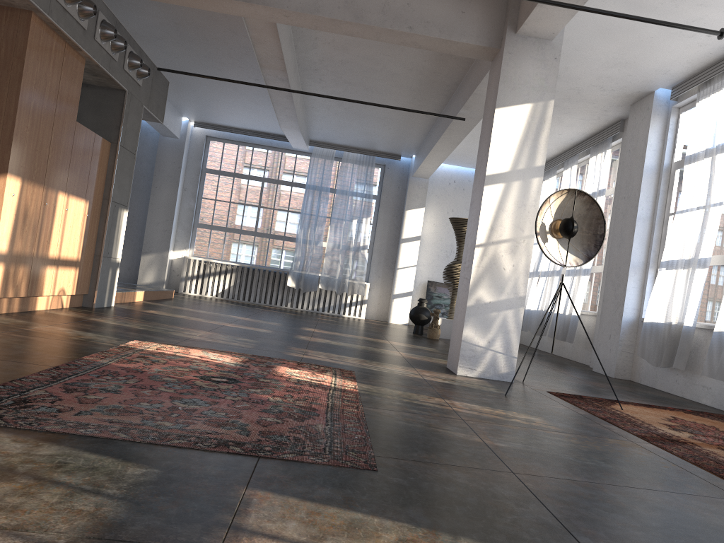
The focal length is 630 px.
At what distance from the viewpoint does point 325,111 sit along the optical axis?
39.4 ft

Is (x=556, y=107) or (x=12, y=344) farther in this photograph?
(x=556, y=107)

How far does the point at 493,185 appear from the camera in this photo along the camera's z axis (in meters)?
6.27

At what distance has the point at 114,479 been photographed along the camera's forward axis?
6.57ft

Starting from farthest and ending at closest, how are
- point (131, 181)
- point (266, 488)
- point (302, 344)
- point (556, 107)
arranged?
1. point (556, 107)
2. point (131, 181)
3. point (302, 344)
4. point (266, 488)

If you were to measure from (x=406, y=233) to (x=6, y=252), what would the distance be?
32.6 ft

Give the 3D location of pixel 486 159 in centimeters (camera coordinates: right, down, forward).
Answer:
(99, -127, 633)

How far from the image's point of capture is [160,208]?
1431 centimetres

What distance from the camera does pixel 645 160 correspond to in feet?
28.1

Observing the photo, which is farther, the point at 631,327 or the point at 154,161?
the point at 154,161

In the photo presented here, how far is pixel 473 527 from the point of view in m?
2.03

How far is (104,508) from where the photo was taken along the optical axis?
1763 millimetres

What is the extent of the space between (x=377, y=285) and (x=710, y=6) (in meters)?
9.96

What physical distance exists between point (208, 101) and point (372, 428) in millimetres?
10815

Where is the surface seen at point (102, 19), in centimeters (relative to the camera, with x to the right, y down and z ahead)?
(-306, -284, 670)

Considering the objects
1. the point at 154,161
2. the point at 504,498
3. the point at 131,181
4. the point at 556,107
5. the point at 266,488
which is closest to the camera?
the point at 266,488

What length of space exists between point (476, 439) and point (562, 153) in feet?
33.6

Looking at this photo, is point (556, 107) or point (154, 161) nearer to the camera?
point (556, 107)

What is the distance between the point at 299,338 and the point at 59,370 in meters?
4.20

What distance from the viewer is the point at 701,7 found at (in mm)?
6226

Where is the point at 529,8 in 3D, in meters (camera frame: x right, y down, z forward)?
(1.32, -2.60, 5.87)

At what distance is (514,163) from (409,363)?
2.32 metres

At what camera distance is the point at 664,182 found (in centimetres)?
851
